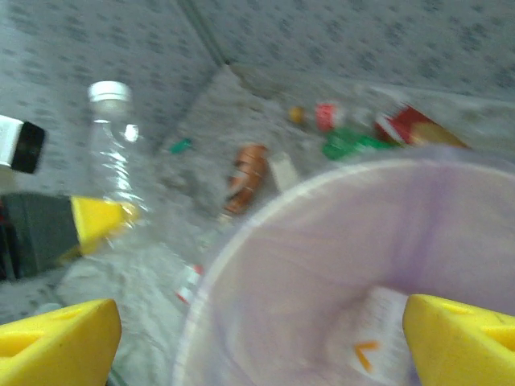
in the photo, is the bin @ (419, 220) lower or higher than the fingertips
higher
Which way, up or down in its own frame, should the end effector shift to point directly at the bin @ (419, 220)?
down
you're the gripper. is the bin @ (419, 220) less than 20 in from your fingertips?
yep
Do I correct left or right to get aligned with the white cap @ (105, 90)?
left
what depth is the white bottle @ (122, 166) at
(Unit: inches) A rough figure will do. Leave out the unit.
11
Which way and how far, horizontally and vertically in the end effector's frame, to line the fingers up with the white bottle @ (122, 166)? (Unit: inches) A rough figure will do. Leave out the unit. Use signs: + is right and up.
-5, -1
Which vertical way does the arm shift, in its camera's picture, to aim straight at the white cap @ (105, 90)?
up
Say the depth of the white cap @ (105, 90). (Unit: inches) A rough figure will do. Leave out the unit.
11
